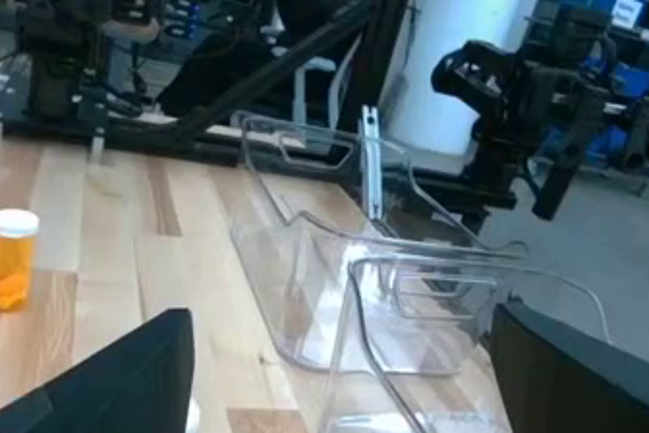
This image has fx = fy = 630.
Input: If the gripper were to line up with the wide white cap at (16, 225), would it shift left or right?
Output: left
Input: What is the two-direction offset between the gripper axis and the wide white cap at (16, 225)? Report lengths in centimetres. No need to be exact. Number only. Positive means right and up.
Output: -17, -7
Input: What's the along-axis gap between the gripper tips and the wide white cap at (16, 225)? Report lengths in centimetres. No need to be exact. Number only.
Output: 26
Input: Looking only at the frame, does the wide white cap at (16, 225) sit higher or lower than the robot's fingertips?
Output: higher
